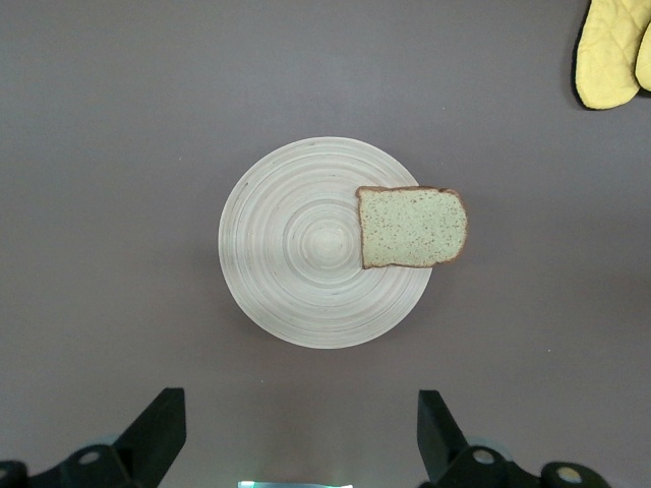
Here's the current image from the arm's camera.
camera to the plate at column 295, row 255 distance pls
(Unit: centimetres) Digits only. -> 57.3
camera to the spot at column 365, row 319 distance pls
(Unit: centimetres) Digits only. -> 57.5
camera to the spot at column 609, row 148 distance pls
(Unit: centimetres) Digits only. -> 55.6
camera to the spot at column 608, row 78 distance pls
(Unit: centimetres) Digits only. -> 51.8
